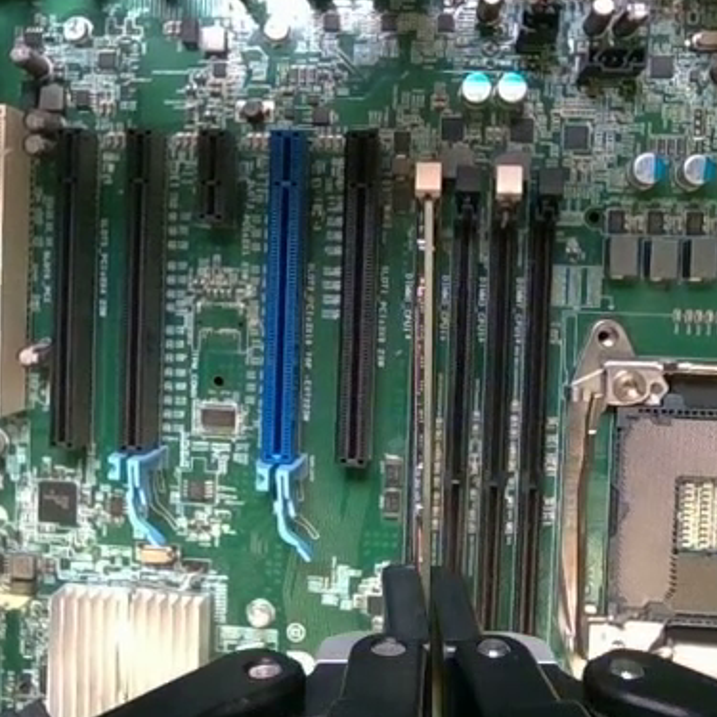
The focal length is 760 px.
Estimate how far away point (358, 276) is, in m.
0.206
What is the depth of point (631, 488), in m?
0.203
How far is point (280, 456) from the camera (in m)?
0.202
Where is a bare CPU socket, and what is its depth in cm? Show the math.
Location: (706, 511)
Endpoints: (701, 623), (712, 409)
Span in pixels = sqrt((712 - 701)^2 + (623 - 409)^2) = 214 px
True span: about 5.8 cm
Depth = focal length * true span / span in pixels = 760 * 5.8 / 214 = 20.6 cm
